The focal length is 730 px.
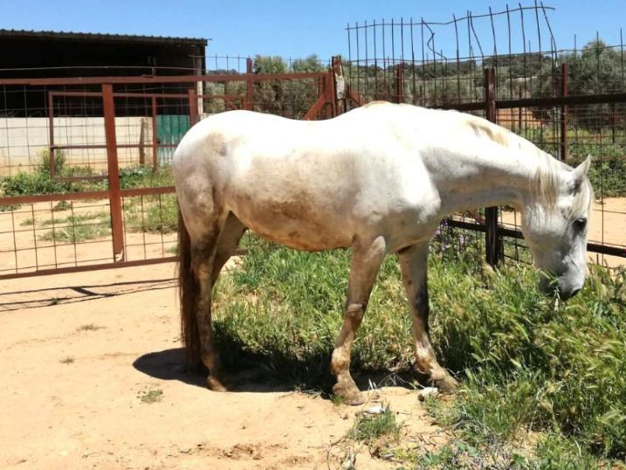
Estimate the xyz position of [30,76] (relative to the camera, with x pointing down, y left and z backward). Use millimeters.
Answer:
(-4863, 8577, -22665)

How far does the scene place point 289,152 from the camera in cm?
461

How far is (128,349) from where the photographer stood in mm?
5936

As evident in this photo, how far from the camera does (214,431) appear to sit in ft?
14.2

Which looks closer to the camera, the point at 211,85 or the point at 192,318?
the point at 192,318

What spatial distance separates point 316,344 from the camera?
5382mm

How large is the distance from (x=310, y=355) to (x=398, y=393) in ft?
2.77

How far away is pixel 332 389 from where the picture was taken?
183 inches

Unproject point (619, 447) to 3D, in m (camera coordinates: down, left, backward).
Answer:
(1.01, -1.46, -3.45)

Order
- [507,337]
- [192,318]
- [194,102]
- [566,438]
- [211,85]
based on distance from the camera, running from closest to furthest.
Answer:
[566,438] → [507,337] → [192,318] → [194,102] → [211,85]

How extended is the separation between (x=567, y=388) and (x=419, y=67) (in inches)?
277

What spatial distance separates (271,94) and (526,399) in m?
17.9

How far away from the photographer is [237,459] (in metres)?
3.95

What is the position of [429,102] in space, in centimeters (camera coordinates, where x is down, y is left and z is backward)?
(-164, -145, -886)

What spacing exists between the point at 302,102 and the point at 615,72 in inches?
488

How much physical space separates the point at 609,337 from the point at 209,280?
2.69 meters

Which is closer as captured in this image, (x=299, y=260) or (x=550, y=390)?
(x=550, y=390)

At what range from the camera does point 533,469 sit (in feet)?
10.2

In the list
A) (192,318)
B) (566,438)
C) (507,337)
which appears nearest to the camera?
(566,438)

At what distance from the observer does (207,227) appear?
508 centimetres

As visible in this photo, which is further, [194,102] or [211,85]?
[211,85]

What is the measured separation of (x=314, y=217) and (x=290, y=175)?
309 mm

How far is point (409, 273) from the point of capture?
464 centimetres
